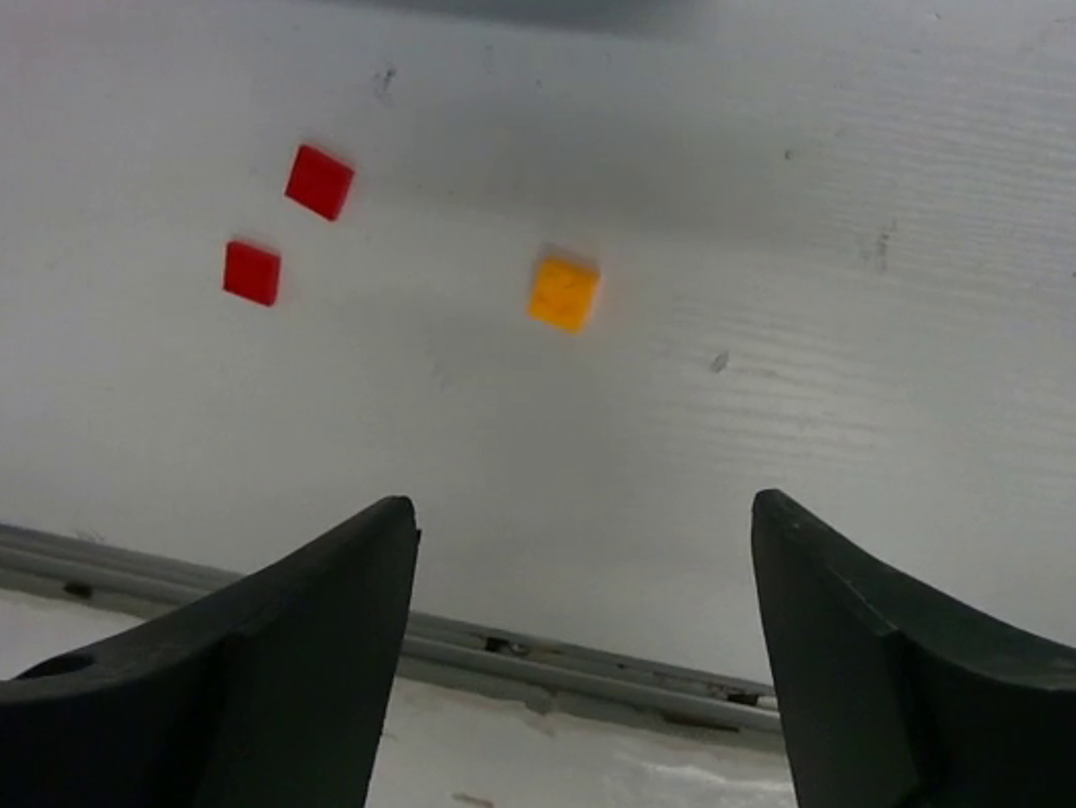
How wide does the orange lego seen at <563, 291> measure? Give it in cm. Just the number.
1.9
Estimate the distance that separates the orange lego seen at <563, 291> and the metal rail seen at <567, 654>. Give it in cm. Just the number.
13.7
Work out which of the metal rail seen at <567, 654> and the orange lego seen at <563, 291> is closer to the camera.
orange lego
